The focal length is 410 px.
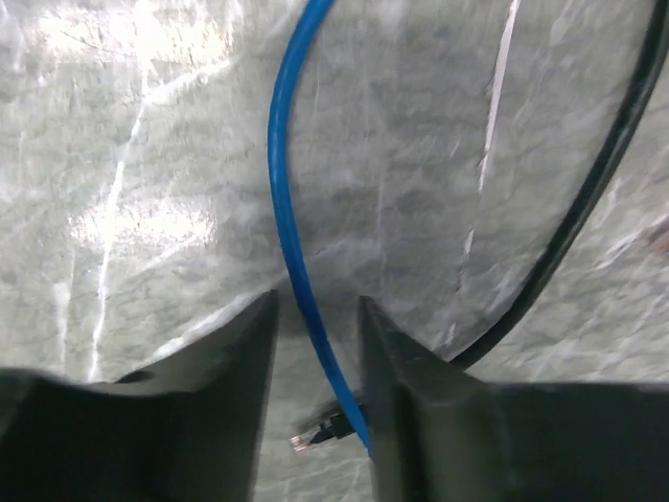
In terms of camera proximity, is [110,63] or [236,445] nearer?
[236,445]

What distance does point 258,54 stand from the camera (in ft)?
0.40

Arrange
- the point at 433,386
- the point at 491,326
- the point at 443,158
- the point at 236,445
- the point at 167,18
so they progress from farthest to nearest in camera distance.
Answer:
the point at 491,326, the point at 443,158, the point at 167,18, the point at 236,445, the point at 433,386

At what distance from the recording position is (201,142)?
0.13 metres

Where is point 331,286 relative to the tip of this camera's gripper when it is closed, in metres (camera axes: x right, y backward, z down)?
(0.005, -0.005, -0.006)

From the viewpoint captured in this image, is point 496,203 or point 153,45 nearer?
point 153,45

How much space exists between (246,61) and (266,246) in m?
0.06

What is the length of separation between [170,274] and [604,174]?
160 mm

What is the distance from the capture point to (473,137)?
0.453 ft

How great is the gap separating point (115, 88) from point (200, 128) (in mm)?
26

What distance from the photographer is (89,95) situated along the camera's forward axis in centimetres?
12.0

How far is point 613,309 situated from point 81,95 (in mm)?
215

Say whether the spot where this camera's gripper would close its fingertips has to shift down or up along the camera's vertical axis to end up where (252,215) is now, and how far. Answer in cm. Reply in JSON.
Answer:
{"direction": "up", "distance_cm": 3.1}

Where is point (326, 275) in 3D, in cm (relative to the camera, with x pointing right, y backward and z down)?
(-0.2, -15.2, 0.8)

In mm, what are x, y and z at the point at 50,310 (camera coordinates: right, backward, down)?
(-102, -146, 20)

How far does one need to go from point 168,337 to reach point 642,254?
7.53 inches

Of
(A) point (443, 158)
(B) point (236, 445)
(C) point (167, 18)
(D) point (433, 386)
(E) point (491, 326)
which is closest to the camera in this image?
(D) point (433, 386)

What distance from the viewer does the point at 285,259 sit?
143 mm

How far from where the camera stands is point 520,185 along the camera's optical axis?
14.7 centimetres

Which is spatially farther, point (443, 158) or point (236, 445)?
point (443, 158)

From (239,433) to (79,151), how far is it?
0.323 feet

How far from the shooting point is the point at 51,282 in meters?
0.14

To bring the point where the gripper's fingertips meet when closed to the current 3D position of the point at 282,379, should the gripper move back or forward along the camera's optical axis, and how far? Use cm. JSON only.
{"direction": "forward", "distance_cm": 2.0}

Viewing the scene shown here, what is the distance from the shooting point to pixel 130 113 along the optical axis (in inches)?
4.86

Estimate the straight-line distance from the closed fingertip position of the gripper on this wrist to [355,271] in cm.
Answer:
1.9

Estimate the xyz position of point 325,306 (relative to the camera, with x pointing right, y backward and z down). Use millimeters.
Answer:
(-3, -158, 20)

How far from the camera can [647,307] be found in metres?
0.18
